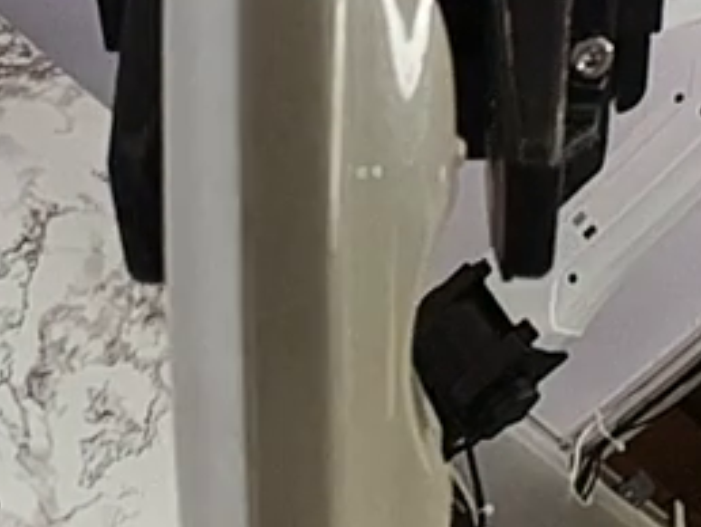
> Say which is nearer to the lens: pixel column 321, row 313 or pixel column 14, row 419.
Pixel column 321, row 313.
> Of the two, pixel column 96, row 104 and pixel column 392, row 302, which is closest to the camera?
pixel column 392, row 302
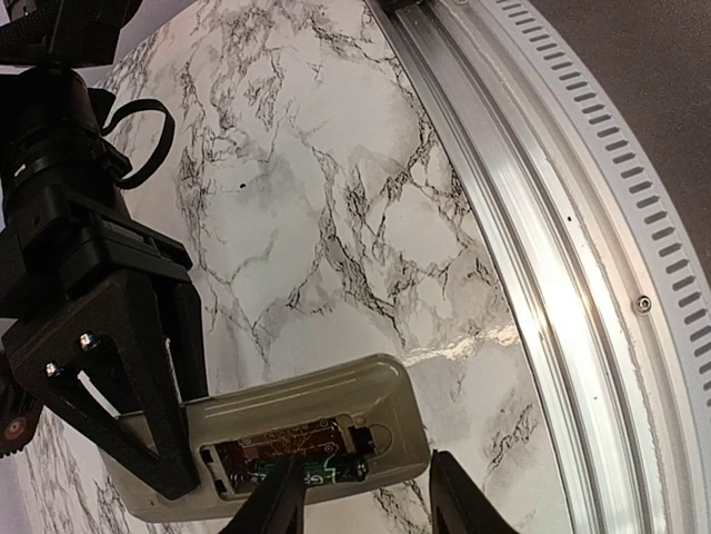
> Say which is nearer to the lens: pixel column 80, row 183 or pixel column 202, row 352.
Pixel column 80, row 183.
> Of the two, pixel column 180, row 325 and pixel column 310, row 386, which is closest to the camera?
pixel column 310, row 386
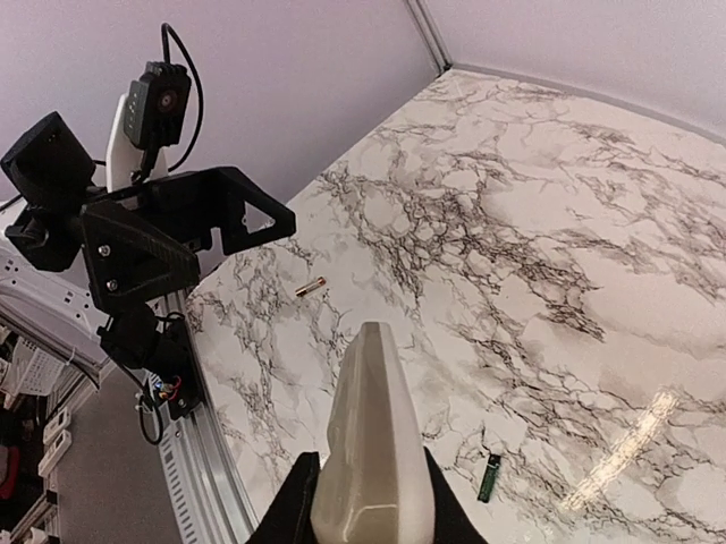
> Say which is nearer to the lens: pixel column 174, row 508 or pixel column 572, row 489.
Pixel column 572, row 489.
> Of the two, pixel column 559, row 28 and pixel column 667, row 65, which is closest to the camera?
pixel column 667, row 65
